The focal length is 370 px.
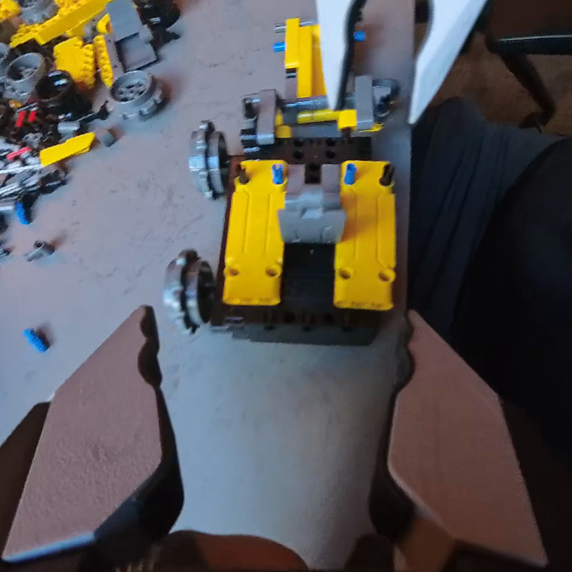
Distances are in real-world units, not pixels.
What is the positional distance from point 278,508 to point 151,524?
99 millimetres

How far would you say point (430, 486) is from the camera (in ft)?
0.212

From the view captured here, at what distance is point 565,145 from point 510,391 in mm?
154

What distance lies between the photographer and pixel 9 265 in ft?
0.762

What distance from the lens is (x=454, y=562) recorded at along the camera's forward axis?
5.5cm

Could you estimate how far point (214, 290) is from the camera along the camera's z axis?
175 millimetres

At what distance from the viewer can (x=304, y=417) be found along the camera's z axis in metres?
0.163

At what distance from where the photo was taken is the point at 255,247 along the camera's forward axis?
0.166 m

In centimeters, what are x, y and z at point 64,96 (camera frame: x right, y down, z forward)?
(-15.0, -12.3, 27.2)

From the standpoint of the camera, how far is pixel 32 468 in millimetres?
66

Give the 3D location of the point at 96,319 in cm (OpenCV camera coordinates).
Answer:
(-10.6, 2.1, 20.4)

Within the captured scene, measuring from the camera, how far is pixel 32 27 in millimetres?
340

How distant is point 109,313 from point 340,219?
0.136 m

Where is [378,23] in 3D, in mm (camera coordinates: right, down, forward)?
(61, -172, 285)

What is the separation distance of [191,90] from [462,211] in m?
0.215

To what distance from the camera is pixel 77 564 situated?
51mm

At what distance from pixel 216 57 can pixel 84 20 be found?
4.96 inches
